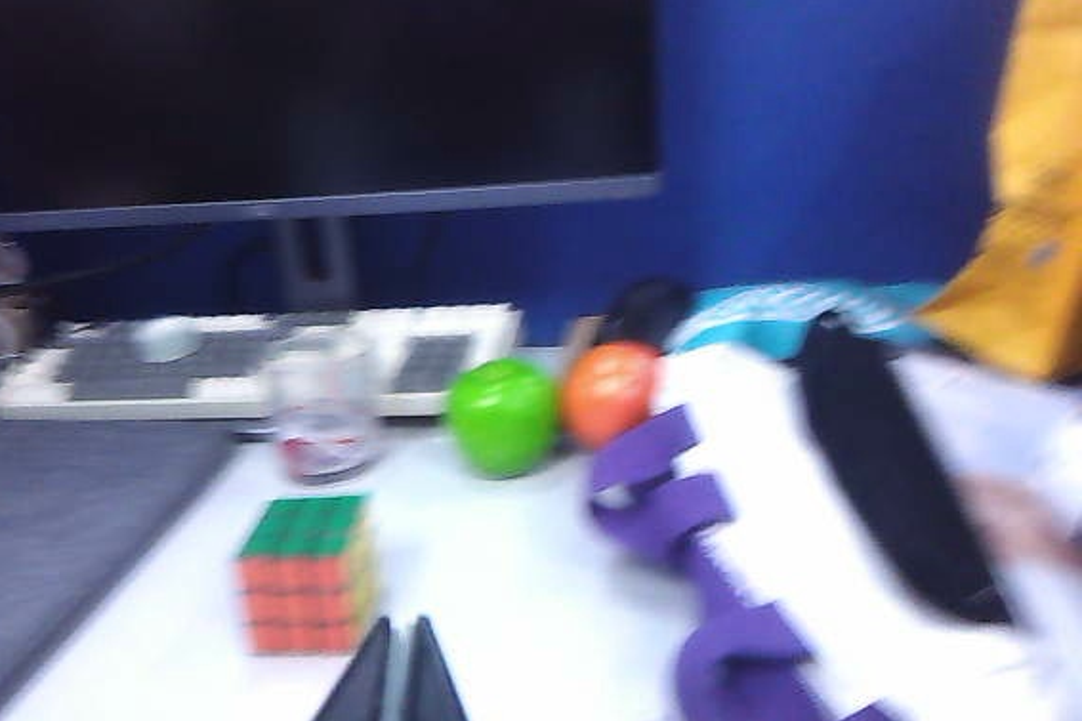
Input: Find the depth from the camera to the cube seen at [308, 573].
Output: 431 millimeters.
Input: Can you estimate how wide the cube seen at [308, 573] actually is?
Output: 69 millimeters.
